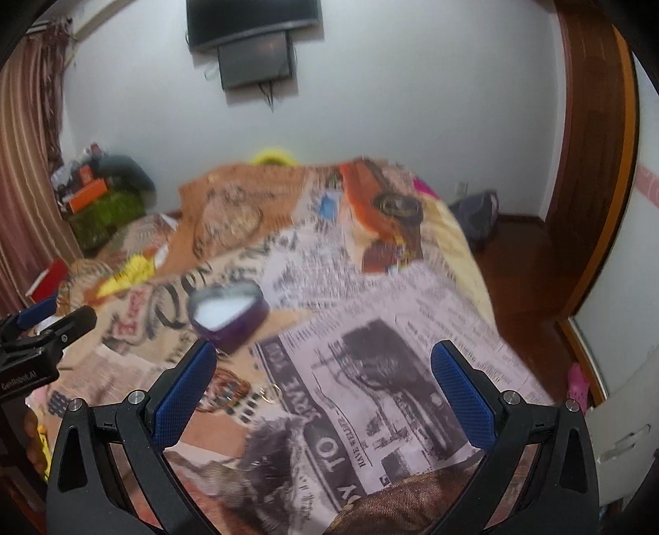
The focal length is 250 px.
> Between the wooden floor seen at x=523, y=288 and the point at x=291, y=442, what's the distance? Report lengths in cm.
Approximately 150 cm.
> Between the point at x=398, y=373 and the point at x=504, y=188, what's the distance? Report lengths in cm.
Approximately 185 cm.
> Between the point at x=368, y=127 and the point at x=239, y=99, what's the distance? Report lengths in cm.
Approximately 75 cm.
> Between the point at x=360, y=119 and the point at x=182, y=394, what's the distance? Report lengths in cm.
Approximately 148 cm.
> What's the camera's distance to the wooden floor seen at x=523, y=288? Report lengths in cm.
Approximately 110 cm.
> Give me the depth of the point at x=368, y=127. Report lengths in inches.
Approximately 49 in.
